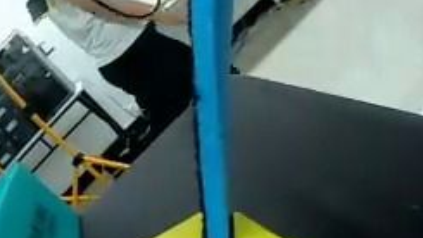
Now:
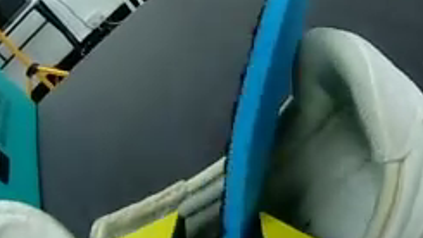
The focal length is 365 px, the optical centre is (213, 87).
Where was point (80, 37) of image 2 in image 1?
[124, 125]
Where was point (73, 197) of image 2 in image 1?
out of view
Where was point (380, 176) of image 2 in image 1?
out of view
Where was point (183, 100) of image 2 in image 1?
hidden
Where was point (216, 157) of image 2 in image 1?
out of view
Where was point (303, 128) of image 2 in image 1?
out of view
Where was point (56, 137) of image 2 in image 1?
out of view
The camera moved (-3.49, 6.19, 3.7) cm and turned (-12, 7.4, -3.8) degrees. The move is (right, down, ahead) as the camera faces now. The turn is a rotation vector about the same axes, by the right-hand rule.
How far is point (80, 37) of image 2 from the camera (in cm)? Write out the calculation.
Same point in image 1: (124, 125)
Lens distortion: too large to triangulate
Depth by eye: about 294.6 cm
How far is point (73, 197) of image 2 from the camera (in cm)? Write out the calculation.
Same point in image 1: out of view, so can't triangulate
Depth by eye: about 34.0 cm
